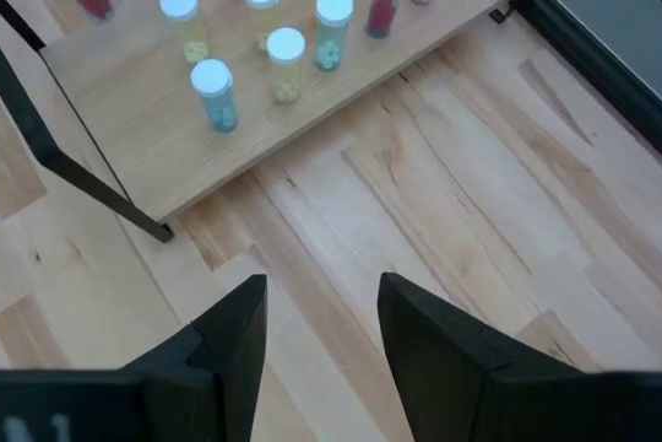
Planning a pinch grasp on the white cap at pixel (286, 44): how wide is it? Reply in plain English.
About 2.6 cm, judging by the image.
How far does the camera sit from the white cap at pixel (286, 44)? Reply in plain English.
27.7 cm, roughly.
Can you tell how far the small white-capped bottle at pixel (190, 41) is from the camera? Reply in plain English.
Estimated at 31.8 cm.
